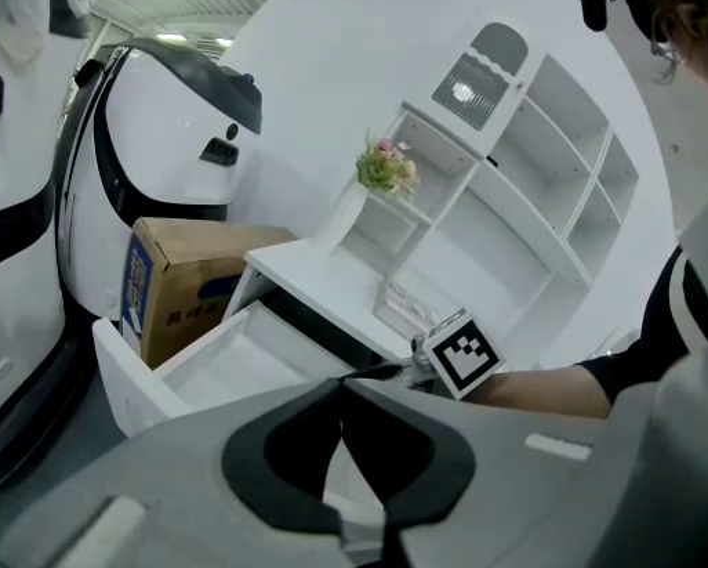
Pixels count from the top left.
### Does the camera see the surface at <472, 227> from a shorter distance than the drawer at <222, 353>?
nope

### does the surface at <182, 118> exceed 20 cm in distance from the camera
yep

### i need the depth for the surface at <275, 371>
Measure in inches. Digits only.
16.1

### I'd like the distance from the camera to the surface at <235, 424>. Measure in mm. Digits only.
60

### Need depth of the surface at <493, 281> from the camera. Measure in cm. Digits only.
89.9

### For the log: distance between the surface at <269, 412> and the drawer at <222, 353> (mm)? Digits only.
373

